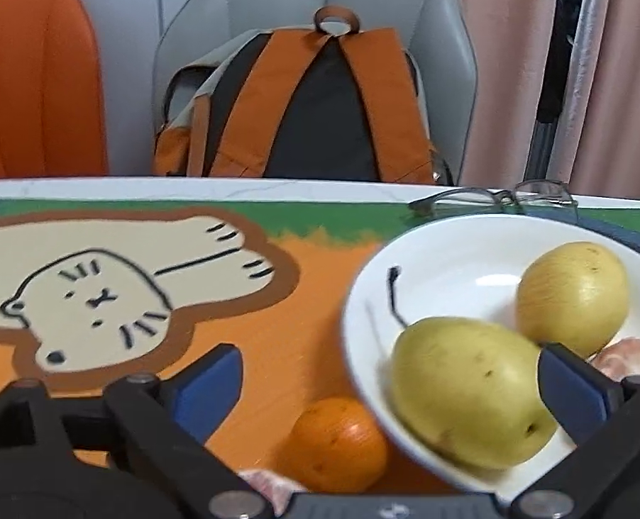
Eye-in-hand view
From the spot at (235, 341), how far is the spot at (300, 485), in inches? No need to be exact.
4 inches

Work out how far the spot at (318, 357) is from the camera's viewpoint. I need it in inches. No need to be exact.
11 inches

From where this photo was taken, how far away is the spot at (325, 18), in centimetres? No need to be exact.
62 centimetres

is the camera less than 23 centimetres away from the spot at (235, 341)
no

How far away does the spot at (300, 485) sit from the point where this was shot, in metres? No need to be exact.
0.22 metres

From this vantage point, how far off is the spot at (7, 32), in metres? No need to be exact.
0.78 metres

